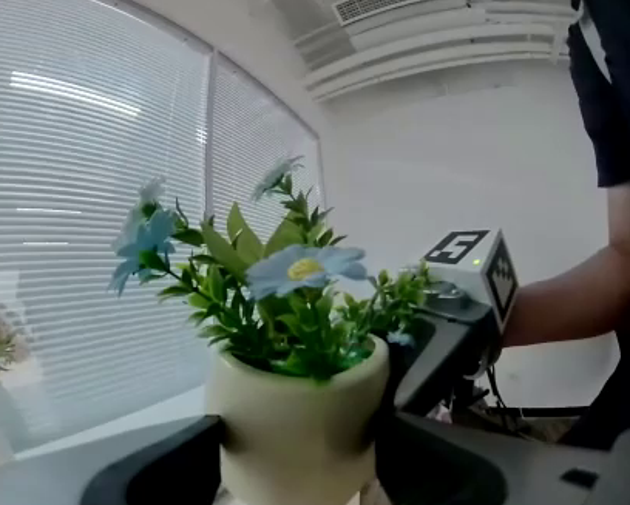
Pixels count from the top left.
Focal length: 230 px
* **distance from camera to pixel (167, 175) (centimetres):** 73.2
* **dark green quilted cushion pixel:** dark green quilted cushion not found
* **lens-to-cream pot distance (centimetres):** 6.3
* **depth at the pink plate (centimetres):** not in view
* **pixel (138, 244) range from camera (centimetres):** 7.7
